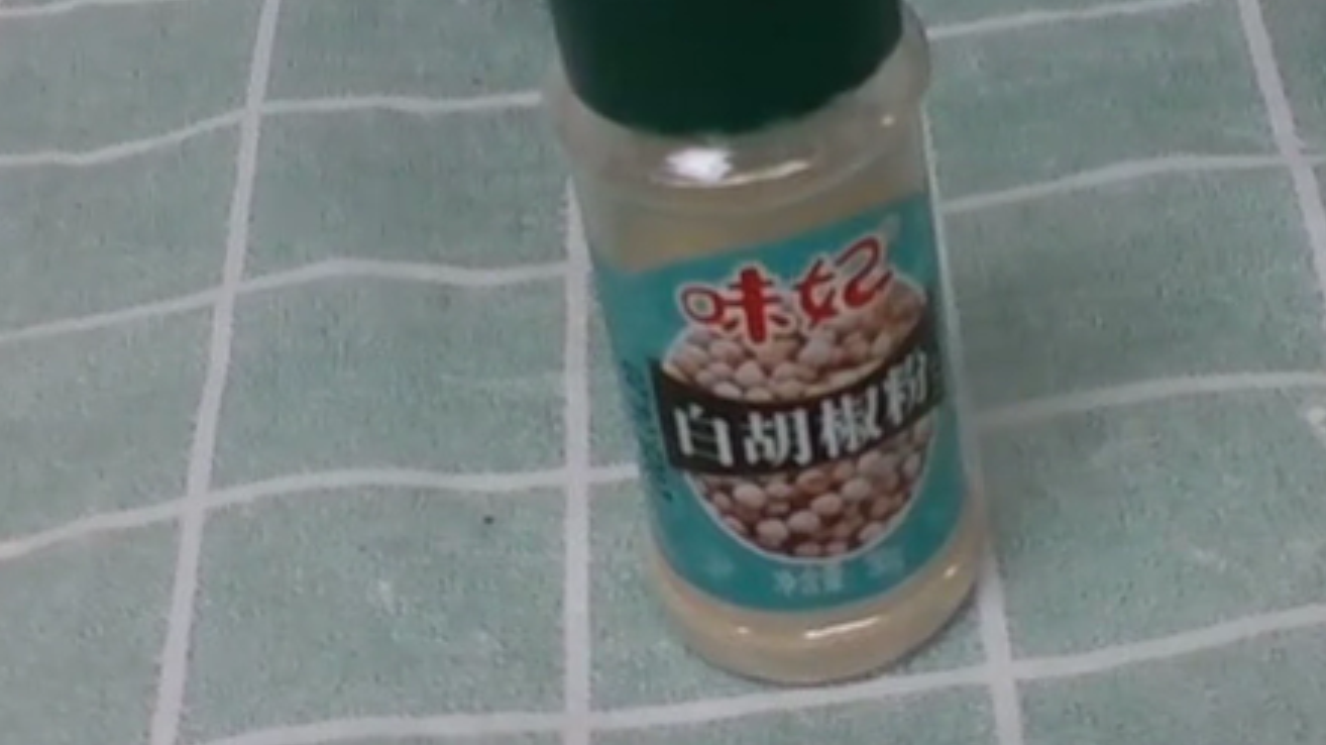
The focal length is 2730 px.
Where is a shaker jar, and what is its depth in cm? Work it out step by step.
Position in the image: (764, 219)
Edges: (585, 229), (931, 192)
Apparent size = √((931 - 585)² + (229 - 192)²) = 348 px
Physical size ≈ 3.5 cm
Distance from the camera = focal length · physical size / apparent size = 2730 · 3.5 / 348 = 27.5 cm
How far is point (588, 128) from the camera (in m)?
0.268
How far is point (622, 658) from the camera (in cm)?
31.5
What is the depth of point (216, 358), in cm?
36.3
